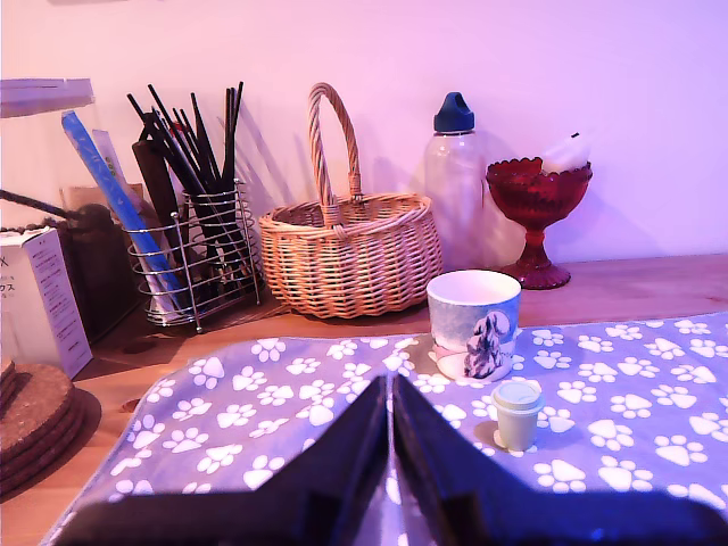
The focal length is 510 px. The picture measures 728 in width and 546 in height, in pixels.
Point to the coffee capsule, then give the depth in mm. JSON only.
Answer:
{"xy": [519, 414], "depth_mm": 345}

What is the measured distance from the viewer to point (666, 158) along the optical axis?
66.3 centimetres

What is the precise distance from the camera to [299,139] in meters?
0.69

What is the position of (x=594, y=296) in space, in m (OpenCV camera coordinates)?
(0.261, 0.022, 0.593)

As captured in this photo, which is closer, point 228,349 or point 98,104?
point 228,349

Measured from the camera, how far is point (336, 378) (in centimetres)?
48.6

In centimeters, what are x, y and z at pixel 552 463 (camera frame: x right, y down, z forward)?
(12.5, 12.7, 35.0)

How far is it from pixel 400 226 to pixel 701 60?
425mm

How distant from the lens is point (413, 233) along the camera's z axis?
1.857 ft

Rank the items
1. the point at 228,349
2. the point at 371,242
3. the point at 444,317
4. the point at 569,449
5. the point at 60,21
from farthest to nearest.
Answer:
the point at 60,21 → the point at 371,242 → the point at 228,349 → the point at 444,317 → the point at 569,449

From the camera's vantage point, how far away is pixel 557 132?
667 mm

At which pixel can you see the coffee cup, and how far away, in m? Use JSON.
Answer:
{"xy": [474, 322], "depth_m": 0.415}

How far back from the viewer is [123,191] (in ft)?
1.78

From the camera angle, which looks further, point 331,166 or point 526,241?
point 331,166

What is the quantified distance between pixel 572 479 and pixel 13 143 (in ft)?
2.30

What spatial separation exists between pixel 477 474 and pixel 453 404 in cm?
35.7

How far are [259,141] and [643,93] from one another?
1.618 ft

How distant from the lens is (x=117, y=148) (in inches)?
27.94

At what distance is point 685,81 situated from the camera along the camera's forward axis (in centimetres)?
62.9
